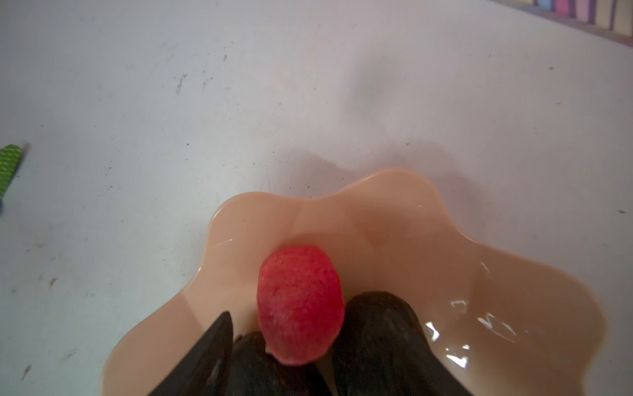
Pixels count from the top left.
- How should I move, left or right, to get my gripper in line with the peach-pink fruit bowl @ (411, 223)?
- right
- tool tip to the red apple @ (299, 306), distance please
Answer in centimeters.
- 1.6 cm
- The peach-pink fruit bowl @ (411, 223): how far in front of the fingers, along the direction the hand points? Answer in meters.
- 0.052 m
